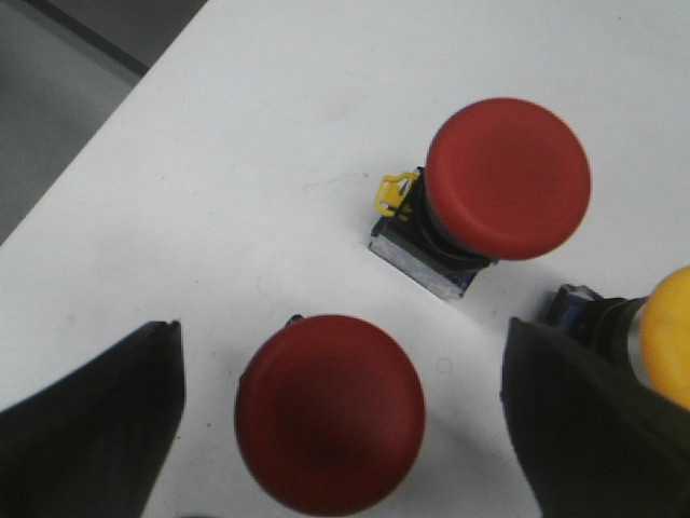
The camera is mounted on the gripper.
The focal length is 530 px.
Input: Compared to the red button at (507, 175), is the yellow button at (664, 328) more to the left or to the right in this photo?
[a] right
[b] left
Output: a
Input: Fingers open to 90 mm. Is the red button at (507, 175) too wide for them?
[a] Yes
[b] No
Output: b
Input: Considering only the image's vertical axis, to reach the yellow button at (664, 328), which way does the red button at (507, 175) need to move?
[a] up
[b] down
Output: b
